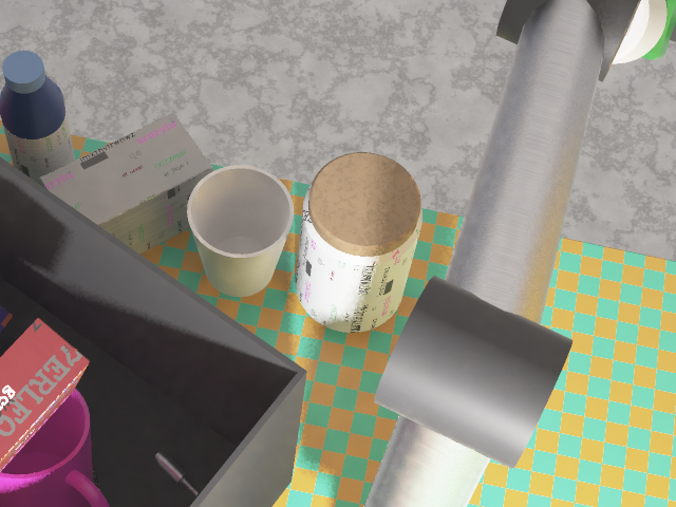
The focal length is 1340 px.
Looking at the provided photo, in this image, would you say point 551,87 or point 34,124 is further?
point 34,124

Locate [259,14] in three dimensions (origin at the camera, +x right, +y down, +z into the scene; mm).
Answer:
(-137, -417, 2336)

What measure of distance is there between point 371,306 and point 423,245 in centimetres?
11.0

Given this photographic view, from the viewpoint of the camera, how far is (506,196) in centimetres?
71.6

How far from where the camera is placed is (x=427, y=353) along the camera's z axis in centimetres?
63.6

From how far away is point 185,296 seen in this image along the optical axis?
2.797 ft

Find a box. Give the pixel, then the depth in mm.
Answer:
(135,183), 1045 mm

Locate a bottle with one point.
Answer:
(34,116)

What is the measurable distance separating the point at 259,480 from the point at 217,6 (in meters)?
1.55

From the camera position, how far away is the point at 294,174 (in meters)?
2.19

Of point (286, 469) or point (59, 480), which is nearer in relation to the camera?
point (59, 480)

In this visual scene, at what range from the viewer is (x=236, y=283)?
1062mm

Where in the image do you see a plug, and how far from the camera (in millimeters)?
[174, 471], 1008 millimeters

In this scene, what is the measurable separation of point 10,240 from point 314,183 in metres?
0.23

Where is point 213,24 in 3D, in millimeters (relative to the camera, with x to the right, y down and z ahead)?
(-214, -395, 2318)

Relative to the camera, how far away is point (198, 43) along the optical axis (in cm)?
229.7

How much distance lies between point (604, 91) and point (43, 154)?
1446 mm

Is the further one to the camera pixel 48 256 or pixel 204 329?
pixel 48 256

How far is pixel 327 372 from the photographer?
106.9 cm

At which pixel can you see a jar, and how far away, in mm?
(357, 241), 960 mm

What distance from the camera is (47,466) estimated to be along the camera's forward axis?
973 millimetres
